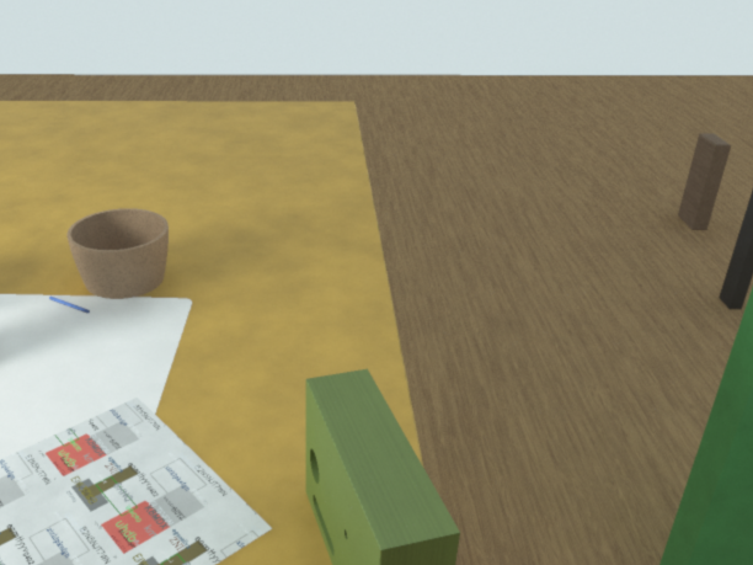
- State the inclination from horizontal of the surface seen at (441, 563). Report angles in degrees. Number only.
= 90
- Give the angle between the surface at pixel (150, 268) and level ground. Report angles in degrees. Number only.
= 80
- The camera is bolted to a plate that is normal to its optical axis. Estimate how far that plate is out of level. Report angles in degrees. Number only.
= 60
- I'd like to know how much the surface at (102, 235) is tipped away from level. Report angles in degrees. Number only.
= 81
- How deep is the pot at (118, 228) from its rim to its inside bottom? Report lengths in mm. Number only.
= 65
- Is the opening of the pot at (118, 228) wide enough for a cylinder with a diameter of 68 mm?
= yes
